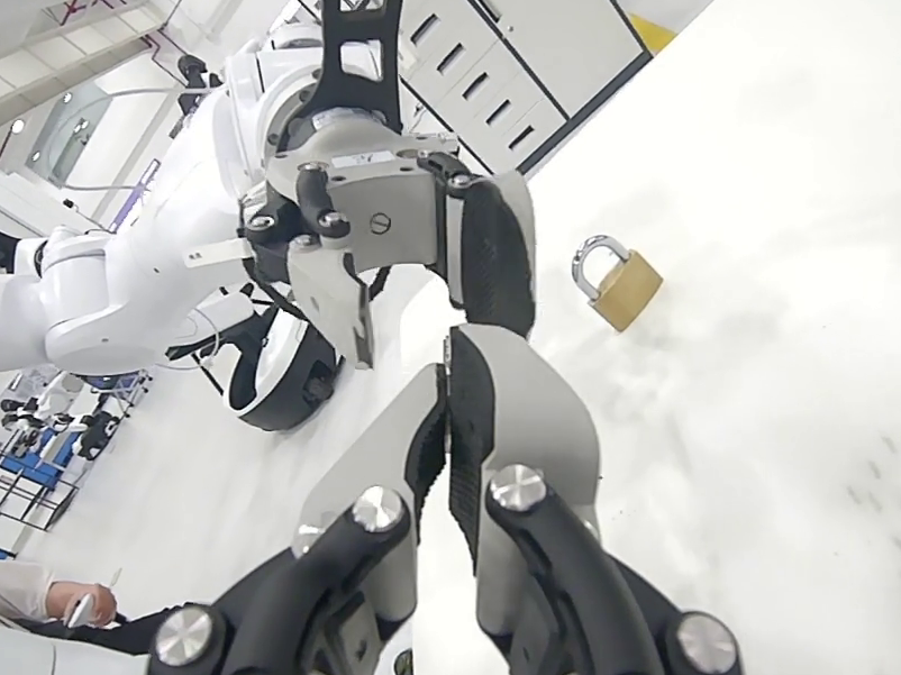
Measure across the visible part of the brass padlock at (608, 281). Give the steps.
Physical span ≈ 4.2 cm
Opposite edges: (589, 301), (637, 253)
Span in pixels = √((637 − 589)² + (301 − 253)²) = 68 px
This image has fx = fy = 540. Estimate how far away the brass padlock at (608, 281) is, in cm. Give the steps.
Depth = focal length × physical span / span in pixels = 540 × 4.2 / 68 = 33.4 cm
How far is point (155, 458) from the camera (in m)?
4.317
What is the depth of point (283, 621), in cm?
6.7
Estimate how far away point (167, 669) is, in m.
0.067
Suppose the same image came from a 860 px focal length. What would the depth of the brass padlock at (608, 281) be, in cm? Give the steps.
Depth = focal length × physical span / span in pixels = 860 × 4.2 / 68 = 53.1 cm
